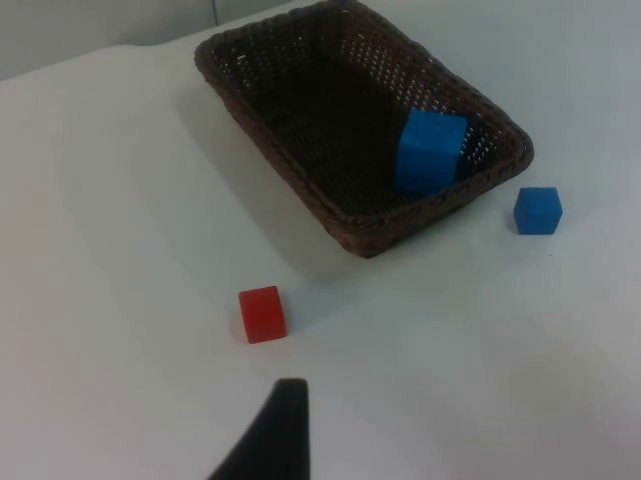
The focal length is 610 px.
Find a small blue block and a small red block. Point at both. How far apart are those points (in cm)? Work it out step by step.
Small blue block: pixel (537, 209), depth ≈ 50.0 cm
Small red block: pixel (263, 319), depth ≈ 43.4 cm
Gap in the image plane ≈ 23.0 cm
Depth gap = 50.0 - 43.4 = 6.6 cm
Straight-line distance = sqrt(gap in the image plane^2 + depth gap^2) = sqrt(23.0^2 + 6.6^2) = 23.9 cm
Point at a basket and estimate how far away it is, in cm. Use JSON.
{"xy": [322, 80], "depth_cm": 64.8}
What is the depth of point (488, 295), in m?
0.48
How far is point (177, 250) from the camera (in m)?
0.52
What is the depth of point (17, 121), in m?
0.63
